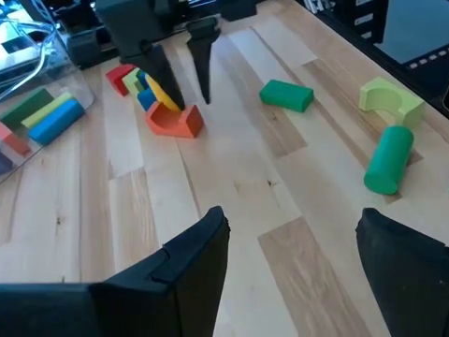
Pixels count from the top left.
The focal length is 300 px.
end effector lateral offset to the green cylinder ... 3.6 inches right
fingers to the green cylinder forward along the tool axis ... 5.7 inches
